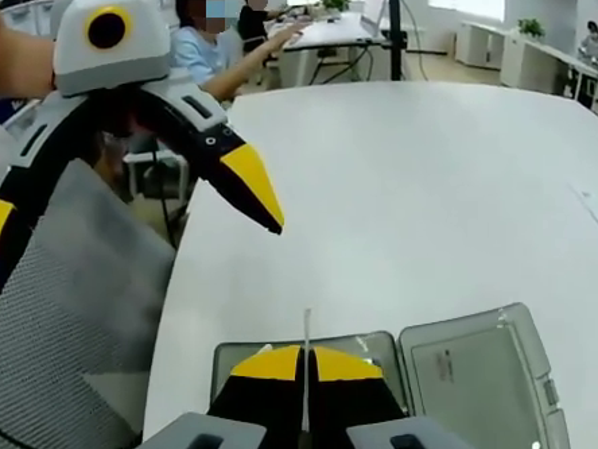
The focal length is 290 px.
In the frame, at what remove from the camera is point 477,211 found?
28.3 centimetres

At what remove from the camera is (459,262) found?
9.43 inches

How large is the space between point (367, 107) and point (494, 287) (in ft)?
1.36

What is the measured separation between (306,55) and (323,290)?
210.0cm

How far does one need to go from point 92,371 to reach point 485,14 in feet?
18.62

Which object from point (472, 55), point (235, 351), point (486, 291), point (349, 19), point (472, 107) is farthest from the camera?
point (472, 55)

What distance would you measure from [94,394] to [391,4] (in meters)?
1.00

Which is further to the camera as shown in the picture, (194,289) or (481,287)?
(194,289)

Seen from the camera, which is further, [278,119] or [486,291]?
[278,119]

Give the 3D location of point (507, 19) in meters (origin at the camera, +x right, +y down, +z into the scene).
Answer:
(3.566, -3.538, 2.933)

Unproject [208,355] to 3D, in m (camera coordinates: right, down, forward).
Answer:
(-0.074, 0.106, 0.207)

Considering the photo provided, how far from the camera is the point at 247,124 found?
50.6 cm

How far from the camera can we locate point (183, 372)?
196 mm

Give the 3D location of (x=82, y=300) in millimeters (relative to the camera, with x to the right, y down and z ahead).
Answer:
(-181, 63, 182)

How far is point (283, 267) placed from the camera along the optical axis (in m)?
0.27

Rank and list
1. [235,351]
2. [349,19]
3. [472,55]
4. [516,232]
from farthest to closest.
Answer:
[472,55] → [349,19] → [516,232] → [235,351]

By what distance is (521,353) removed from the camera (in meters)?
0.14

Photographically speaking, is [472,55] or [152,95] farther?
[472,55]

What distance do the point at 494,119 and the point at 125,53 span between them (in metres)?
0.61

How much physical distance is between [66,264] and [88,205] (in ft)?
0.20

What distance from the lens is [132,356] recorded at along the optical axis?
0.667 ft

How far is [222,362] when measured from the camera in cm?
16.2

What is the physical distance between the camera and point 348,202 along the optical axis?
0.32 metres
